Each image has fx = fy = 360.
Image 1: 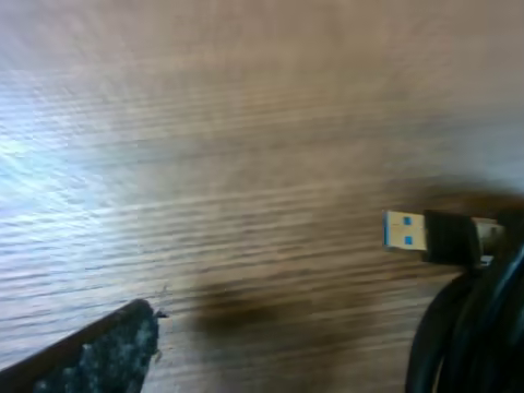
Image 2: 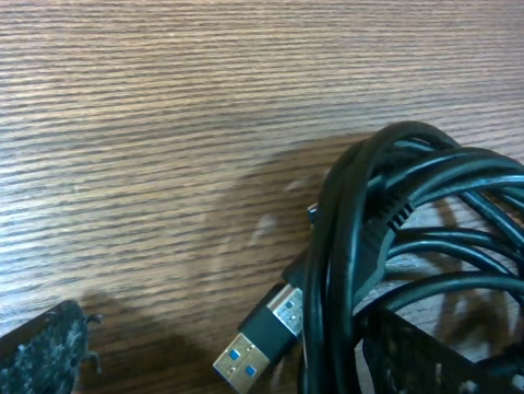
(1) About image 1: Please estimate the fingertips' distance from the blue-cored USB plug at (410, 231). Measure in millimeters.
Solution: Estimated at 47 millimetres.
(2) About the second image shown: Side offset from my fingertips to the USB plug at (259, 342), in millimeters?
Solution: Best guess: 10 millimetres to the right.
